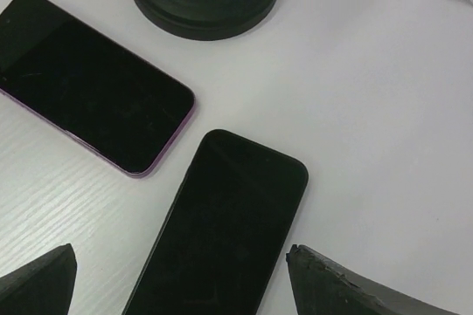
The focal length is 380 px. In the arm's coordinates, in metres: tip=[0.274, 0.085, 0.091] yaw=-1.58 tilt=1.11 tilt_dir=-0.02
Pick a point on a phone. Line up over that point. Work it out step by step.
Phone: at (198, 291)
Going straight down, the gripper lands at: (178, 267)
Offset right in the image ≈ 0.012 m
Offset up in the image ≈ -0.014 m
Image right, in the arm's axes = (cos(yaw), sin(yaw)) = (cos(-1.58), sin(-1.58)) = (-0.009, -1.000)
Image up, in the arm's axes = (-sin(yaw), cos(yaw)) = (1.000, -0.009)
Move = offset right × image right + offset up × image up = 0.012 × (-0.009, -1.000) + (-0.014) × (1.000, -0.009) = (-0.014, -0.012) m
Target = tip + move = (0.274, 0.085) + (-0.014, -0.012) = (0.260, 0.073) m
Distance to move = √((-0.014)² + (-0.012)²) = 0.018 m
Lined up before the move (within 0.02 m)? 0.018 < 0.02, so yes
